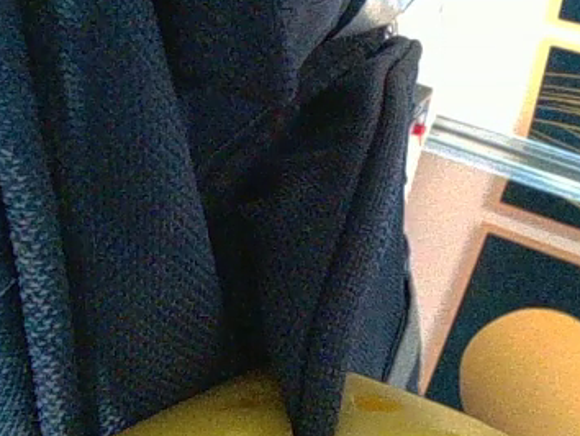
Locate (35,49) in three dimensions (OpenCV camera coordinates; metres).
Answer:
(-0.029, -0.019, 0.072)

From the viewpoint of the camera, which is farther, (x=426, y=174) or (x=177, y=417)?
(x=426, y=174)

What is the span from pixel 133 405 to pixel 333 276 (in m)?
0.034

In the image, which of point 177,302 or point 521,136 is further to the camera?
point 521,136

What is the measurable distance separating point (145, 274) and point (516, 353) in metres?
0.769

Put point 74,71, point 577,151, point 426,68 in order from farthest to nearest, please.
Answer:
1. point 577,151
2. point 426,68
3. point 74,71

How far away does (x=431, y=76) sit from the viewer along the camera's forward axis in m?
0.712

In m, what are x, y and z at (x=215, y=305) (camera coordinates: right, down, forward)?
(-0.010, 0.012, 0.092)

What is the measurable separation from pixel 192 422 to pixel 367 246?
0.032 meters

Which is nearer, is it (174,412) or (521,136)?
(174,412)

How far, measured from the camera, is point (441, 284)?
820 mm

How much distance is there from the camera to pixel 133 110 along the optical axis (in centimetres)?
7.8

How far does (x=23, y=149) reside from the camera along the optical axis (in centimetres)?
7.4

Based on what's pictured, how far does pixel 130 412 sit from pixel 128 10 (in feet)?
0.179

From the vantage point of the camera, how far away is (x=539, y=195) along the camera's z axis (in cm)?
83.0

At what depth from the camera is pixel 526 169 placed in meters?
0.822

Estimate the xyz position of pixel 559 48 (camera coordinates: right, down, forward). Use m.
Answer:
(0.263, -0.166, 0.620)

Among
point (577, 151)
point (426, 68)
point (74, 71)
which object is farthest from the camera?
point (577, 151)

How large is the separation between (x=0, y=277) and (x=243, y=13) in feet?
0.150

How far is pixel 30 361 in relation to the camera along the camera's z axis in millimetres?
87

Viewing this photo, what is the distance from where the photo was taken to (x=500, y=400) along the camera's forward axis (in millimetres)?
771

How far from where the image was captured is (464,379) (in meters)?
0.784

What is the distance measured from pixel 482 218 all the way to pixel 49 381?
0.799m
